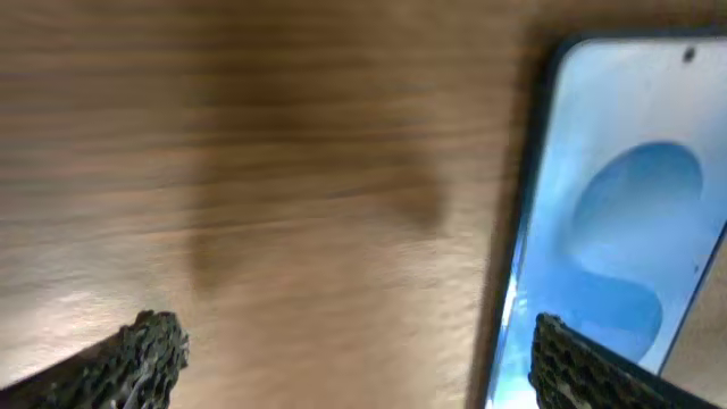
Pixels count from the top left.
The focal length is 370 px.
Q: Please report the left/right offset of the phone from the gripper.
A: Right 8.2 cm.
Q: How much further along its pointing direction must the tool tip go to reach the level of the phone?
A: 3.0 cm.
Q: by how far is the phone above or below the gripper axis in the wrist cam image
A: Up 2.1 cm.
